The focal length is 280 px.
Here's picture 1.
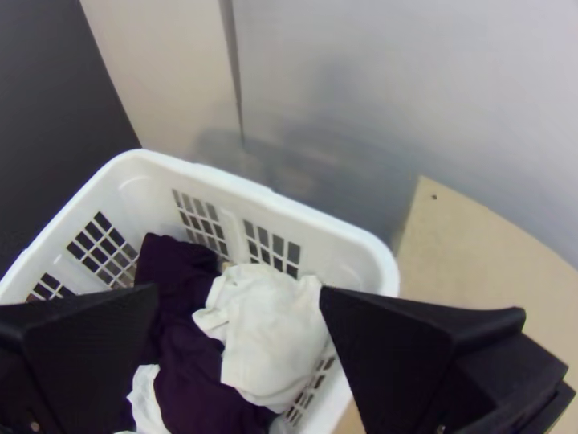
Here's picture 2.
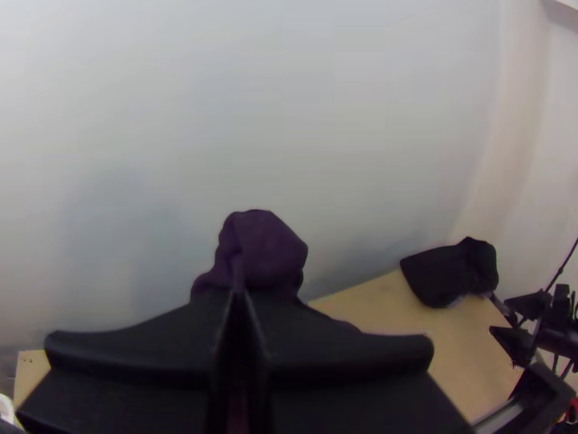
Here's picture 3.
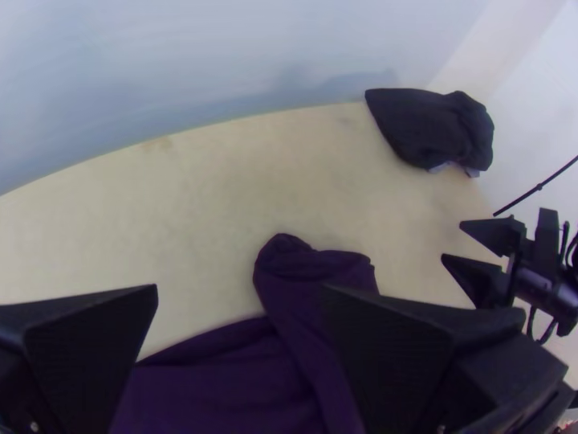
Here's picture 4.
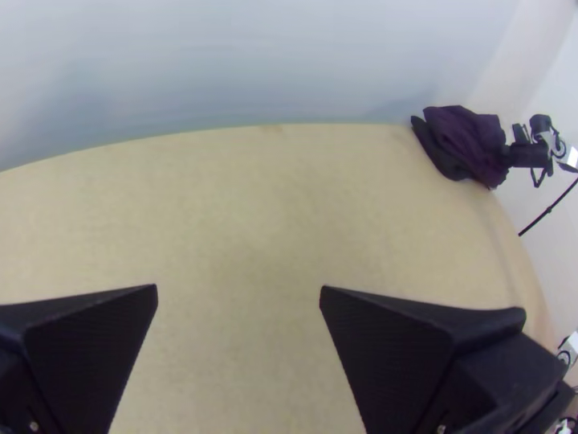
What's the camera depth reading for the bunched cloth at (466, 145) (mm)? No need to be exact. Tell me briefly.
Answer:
Approximately 550 millimetres.
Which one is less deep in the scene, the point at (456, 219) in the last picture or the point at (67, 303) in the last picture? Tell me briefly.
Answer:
That would be the point at (67, 303) in the last picture.
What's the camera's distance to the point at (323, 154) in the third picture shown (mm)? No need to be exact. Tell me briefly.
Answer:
405 millimetres, roughly.
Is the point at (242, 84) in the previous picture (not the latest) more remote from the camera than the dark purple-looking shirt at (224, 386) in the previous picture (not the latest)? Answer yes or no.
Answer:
Yes
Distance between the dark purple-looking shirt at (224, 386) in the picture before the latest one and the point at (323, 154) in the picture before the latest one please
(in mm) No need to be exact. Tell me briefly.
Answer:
About 330 millimetres apart.
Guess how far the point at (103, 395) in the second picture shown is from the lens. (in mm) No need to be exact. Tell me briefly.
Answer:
About 30 millimetres.
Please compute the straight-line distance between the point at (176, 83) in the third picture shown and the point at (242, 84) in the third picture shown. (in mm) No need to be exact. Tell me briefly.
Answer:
Estimated: 131 millimetres.
